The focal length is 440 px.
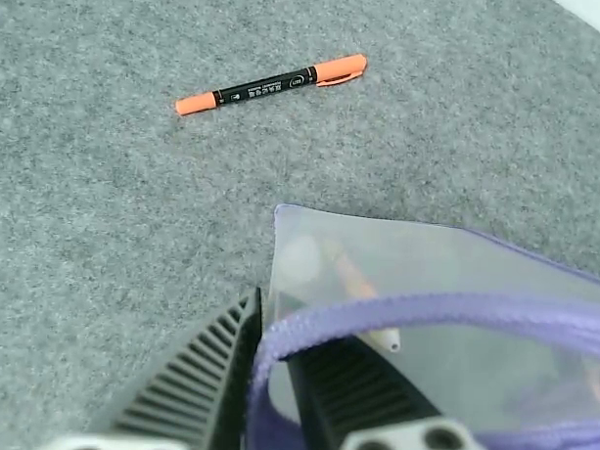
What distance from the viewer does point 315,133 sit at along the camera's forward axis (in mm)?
316

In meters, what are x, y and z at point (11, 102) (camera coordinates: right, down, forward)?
(-0.181, -0.077, 0.278)

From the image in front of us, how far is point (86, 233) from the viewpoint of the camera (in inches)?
10.61

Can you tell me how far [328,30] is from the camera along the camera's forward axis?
33.7 centimetres

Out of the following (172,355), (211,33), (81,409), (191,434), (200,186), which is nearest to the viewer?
(191,434)

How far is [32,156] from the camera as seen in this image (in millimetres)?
273

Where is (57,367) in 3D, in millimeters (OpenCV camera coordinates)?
(-137, 81, 250)

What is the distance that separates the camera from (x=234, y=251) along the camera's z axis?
0.285 m

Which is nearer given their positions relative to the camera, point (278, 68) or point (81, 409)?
point (81, 409)

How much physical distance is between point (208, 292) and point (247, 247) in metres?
0.037

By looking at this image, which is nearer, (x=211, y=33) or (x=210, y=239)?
(x=210, y=239)

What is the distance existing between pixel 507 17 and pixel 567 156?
128 mm

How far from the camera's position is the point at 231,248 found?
0.285 metres

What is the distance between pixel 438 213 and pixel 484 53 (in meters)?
0.147

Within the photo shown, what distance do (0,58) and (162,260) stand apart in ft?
0.548

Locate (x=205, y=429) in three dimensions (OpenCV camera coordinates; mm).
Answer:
(-17, 36, 78)

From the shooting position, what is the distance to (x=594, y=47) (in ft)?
1.280

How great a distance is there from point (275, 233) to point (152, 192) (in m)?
0.083

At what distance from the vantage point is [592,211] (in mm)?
350

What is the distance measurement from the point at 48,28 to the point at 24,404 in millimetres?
235

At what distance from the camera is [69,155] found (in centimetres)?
27.8

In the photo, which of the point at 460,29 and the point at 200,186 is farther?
the point at 460,29

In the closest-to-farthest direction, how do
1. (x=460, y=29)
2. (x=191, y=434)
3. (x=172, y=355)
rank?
(x=191, y=434), (x=172, y=355), (x=460, y=29)
